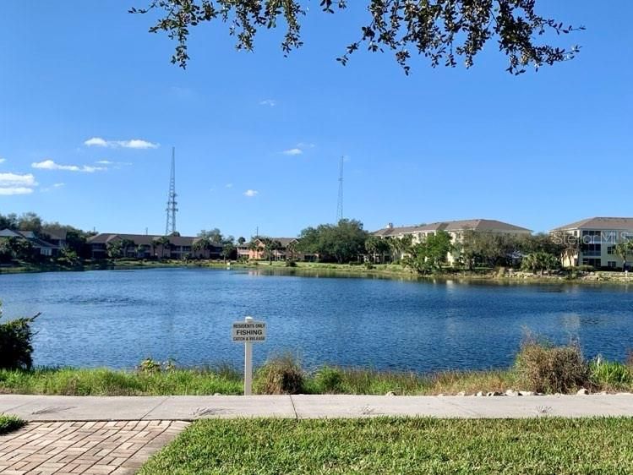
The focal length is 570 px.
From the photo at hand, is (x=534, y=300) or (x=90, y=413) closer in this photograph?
(x=90, y=413)

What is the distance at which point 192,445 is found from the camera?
19.9 ft

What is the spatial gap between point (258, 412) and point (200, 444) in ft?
6.30

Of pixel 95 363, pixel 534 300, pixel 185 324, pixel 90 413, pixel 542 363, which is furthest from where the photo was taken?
pixel 534 300

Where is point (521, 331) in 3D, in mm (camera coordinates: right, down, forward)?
(10842, 5000, 30148)

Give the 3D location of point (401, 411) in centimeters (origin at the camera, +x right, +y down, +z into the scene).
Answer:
(122, 251, 821)

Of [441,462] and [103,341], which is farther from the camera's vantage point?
[103,341]

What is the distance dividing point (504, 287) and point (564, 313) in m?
31.7

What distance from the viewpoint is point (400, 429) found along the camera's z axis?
22.7ft

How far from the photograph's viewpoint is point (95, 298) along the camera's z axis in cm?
4836

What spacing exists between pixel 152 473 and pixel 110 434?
1821 mm

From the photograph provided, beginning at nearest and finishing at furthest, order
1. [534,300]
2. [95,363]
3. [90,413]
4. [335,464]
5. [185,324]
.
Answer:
[335,464]
[90,413]
[95,363]
[185,324]
[534,300]

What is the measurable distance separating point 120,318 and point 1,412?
2750 centimetres

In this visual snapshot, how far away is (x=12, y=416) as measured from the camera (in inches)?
294

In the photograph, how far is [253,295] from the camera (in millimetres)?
55338

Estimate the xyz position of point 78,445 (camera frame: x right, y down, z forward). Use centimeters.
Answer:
(-261, 229, 623)

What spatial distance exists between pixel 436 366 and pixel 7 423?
51.1 ft

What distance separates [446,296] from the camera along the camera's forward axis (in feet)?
189

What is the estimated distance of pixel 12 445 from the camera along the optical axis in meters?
6.22

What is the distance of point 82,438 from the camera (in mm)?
6564

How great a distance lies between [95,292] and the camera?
5683cm

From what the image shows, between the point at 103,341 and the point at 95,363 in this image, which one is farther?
the point at 103,341

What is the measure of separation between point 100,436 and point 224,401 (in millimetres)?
2459
